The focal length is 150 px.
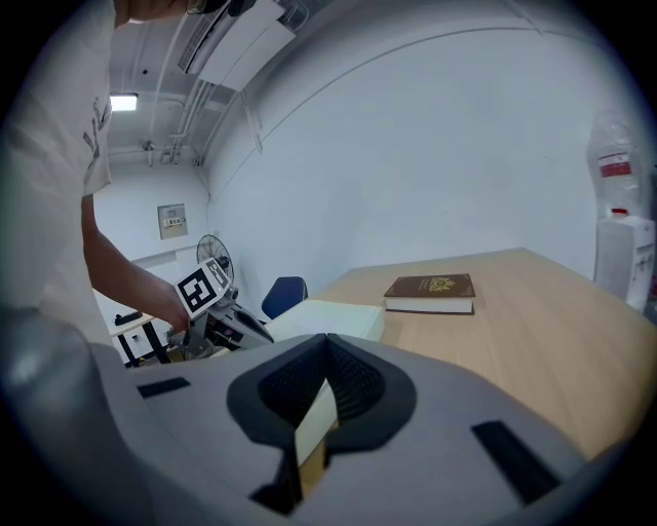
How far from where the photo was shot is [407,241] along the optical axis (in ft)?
2.665

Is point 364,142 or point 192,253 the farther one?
point 192,253

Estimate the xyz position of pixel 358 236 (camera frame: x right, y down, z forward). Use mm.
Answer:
(184, -151, 970)

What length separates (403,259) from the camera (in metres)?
0.843

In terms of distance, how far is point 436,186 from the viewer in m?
0.656

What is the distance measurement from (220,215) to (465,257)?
2.876 m

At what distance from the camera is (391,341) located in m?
0.285

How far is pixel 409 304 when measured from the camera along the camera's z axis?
36.1 centimetres

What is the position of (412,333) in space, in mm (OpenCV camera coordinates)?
(173, 153, 287)

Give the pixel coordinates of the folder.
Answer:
[329, 321]

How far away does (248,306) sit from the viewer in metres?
2.193

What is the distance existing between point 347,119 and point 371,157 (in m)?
0.334

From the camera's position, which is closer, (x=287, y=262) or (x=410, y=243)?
(x=410, y=243)

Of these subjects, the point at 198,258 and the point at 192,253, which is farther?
the point at 192,253

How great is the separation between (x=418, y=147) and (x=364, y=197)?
0.412 metres

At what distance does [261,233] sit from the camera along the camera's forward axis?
1549mm

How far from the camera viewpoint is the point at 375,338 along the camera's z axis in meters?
0.284

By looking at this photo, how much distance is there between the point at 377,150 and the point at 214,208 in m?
2.646
